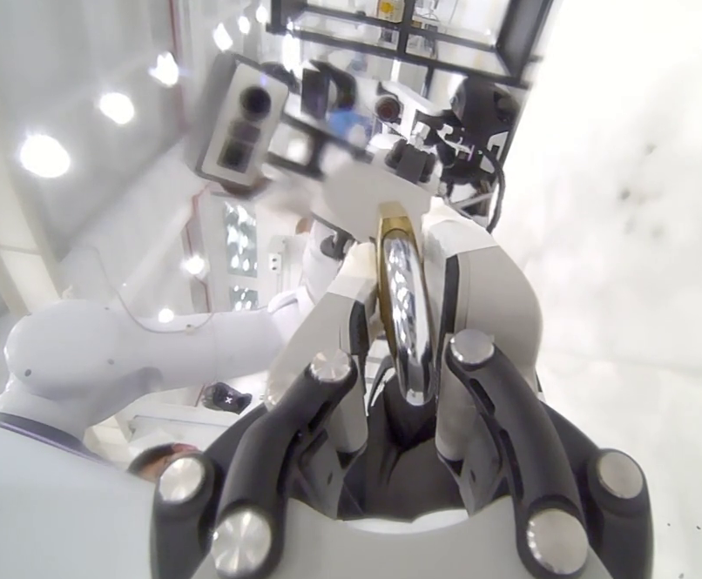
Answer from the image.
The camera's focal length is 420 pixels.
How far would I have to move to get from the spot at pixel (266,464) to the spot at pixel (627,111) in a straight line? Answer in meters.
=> Roughly 0.322 m
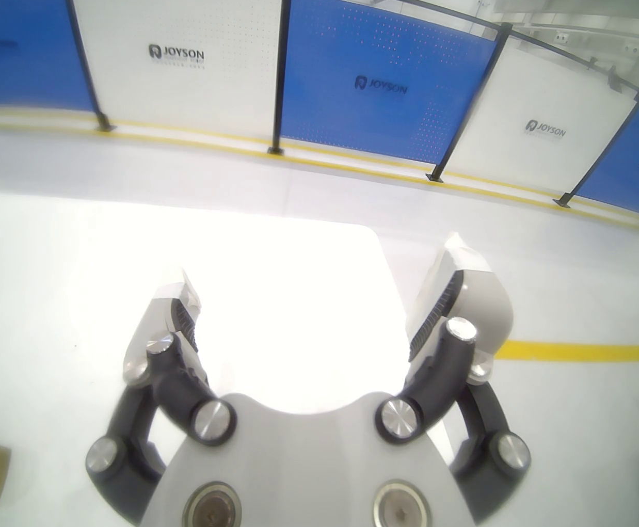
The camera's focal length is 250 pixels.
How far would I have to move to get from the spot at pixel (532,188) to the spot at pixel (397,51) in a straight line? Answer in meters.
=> Roughly 1.790 m
